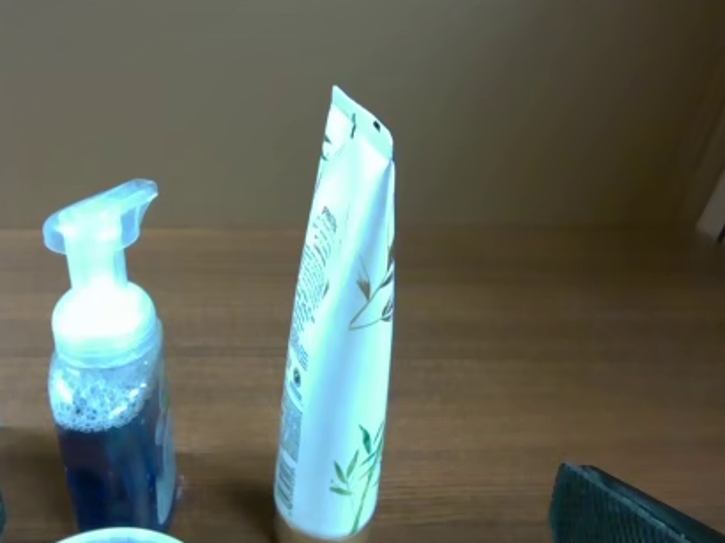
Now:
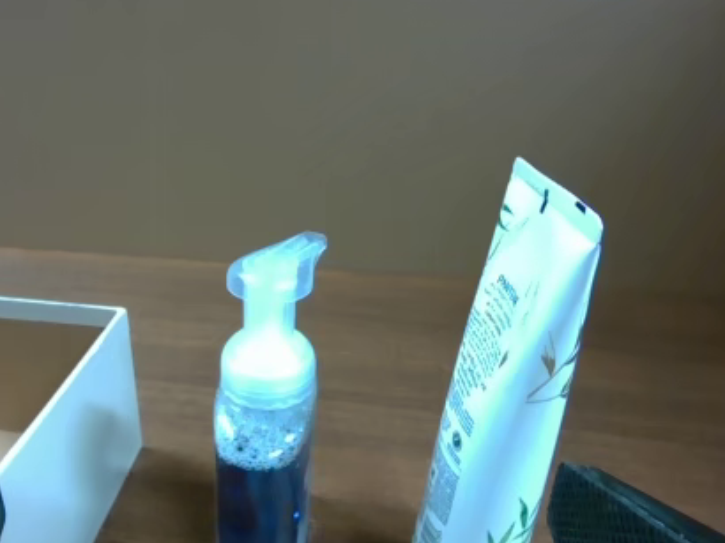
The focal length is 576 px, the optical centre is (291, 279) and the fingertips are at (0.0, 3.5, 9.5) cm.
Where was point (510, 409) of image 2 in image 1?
[336, 337]
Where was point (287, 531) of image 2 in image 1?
[145, 491]
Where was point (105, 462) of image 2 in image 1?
out of view
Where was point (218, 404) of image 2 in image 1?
[53, 368]
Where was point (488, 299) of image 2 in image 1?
[316, 232]
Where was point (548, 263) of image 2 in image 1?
[357, 187]
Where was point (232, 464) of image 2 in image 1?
[70, 428]
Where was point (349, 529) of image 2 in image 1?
[219, 481]
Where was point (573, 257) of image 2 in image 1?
[374, 177]
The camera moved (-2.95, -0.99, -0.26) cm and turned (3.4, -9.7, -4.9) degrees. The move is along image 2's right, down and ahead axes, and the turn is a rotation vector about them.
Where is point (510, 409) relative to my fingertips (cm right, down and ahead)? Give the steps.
Same point in image 1: (336, 337)
Lens distortion: small
With the camera's turn undone = (336, 337) rotated by (-3.4, 9.7, 4.9) degrees = (430, 382)
Shift in x = 430 - 510 = -80 px
Pixels from centre = 430 - 291 = 139 px
Depth = (focal length × move right - pixels from centre × move ahead) / shift = (576 × (-2.95) - 139 × (-0.26)) / (-80) = (-1699.2 - (-36.14)) / (-80) = -1663.06 / (-80) = 20.8 cm
Right of the camera = (x - centre x) × depth / focal length = (510 - 291) × 20.8 / 576 = 7.9 cm
Down from the camera = (y - centre y) × depth / focal length = (409 - 279) × 20.8 / 576 = 4.7 cm
Offset = (right, down, depth) - fingertips = (7.9, 4.7, 20.8) - (0.0, 3.5, 9.5) = (7.9, 1.2, 11.3) cm
Between the fingers? no
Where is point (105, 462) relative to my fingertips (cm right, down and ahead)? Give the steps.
Same point in image 1: out of view, so can't triangulate
Estimated depth ≈ 31.3 cm
Right of the camera = (x - centre x) × depth / focal length = (105 - 291) × 31.3 / 576 = -10.1 cm
Down from the camera = (y - centre y) × depth / focal length = (462 - 279) × 31.3 / 576 = 9.9 cm
Offset = (right, down, depth) - fingertips = (-10.1, 9.9, 31.3) - (0.0, 3.5, 9.5) = (-10.1, 6.4, 21.8) cm
Between the fingers? no
